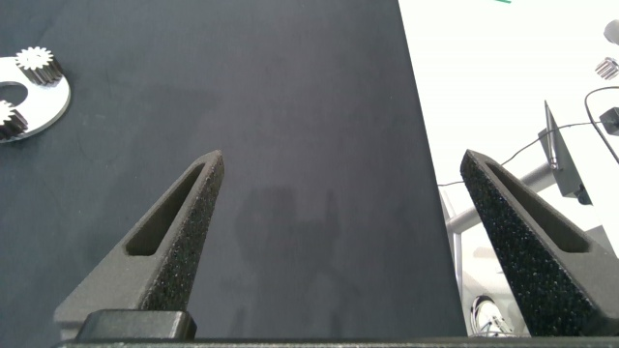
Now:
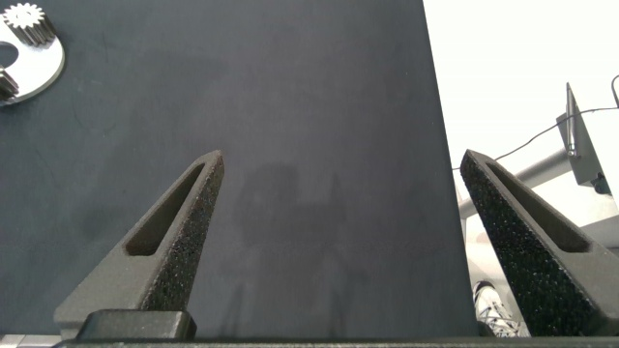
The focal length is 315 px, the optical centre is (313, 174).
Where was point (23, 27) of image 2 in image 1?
[33, 68]
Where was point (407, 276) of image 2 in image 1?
[399, 290]
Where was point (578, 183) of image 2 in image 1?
[563, 194]
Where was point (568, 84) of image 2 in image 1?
[545, 102]
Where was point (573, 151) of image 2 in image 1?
[555, 164]
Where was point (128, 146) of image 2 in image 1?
[130, 175]
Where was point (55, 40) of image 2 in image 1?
[62, 78]
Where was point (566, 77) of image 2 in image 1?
[543, 94]
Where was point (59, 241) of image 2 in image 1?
[65, 267]
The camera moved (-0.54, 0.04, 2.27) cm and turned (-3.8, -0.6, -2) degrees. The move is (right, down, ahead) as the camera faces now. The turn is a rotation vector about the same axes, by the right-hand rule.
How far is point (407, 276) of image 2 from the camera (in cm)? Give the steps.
In image 1: (399, 290)
Lens distortion: small
Without the rotation = (399, 290) rotated by (3.8, 0.6, 2) degrees = (397, 270)
Shift in x = 397 - 407 = -10 px
Pixels from centre = 397 - 313 = 84 px
Depth = (focal length * move right - pixels from centre * move ahead) / shift = (315 * (-0.54) - 84 * 2.27) / (-10) = (-170.1 - 190.68) / (-10) = -360.78 / (-10) = 36.1 cm
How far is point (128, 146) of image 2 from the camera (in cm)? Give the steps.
In image 1: (130, 175)
Lens distortion: small
Without the rotation = (130, 175) rotated by (3.8, 0.6, 2) degrees = (134, 148)
Shift in x = 134 - 128 = 6 px, too small to triangulate
Depth by eye ~ 36.7 cm
